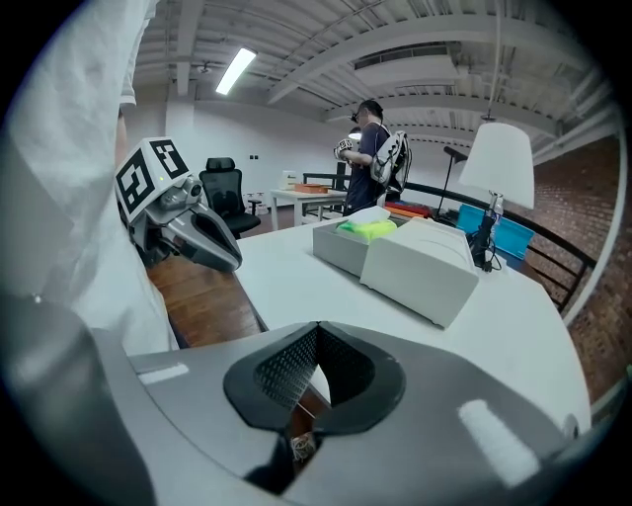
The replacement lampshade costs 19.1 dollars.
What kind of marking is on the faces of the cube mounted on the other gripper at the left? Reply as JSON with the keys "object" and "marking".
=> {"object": "cube on the other gripper", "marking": "black and white square marker pattern"}
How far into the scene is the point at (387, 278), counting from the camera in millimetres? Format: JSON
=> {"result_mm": 194}
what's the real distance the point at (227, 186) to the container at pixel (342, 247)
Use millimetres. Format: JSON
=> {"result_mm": 1882}
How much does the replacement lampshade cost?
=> The replacement lampshade costs 19.1 dollars.
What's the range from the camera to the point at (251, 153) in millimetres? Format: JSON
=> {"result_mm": 2846}
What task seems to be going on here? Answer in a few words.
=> Handling items with hand-held grippers
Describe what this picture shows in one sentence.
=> A fisheye view from a gripper shows a white table with a grey box and a lamp on it, another gripper at the left, and a person wearing a backpack standing in the background of a large room.
